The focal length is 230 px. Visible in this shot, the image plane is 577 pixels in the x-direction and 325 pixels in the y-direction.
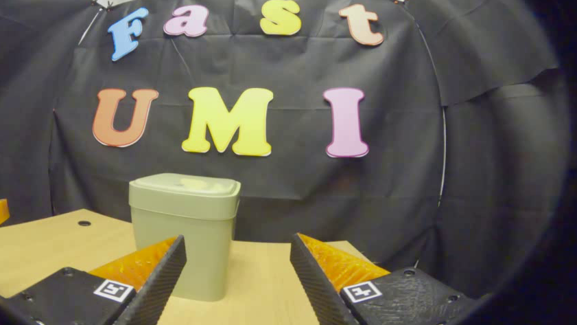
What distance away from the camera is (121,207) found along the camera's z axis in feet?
2.285

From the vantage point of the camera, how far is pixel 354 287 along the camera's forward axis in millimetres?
79

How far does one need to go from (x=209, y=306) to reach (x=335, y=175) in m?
0.626

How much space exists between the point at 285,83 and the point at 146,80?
61.2 cm

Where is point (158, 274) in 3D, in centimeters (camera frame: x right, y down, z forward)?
(-6.2, 6.9, 8.5)

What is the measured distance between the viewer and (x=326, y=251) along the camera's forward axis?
5.16 inches

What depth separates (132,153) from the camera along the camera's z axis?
718 mm

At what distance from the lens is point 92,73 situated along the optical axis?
642mm

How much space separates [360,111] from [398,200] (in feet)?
1.408

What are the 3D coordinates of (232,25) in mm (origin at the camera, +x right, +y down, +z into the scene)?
(-218, -696, 783)

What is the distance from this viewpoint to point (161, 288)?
0.083 m

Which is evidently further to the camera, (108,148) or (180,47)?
(180,47)

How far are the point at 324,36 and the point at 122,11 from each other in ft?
3.725

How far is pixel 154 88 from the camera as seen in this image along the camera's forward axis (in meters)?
0.757

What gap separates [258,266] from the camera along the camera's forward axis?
22.55 inches

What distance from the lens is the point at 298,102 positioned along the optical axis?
81.5 centimetres

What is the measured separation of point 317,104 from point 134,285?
82.6cm

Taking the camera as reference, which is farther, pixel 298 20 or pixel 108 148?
pixel 298 20

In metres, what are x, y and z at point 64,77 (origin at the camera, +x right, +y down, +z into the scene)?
(-1.066, -0.451, 0.551)

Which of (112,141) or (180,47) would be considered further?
(180,47)

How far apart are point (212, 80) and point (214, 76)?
19 mm
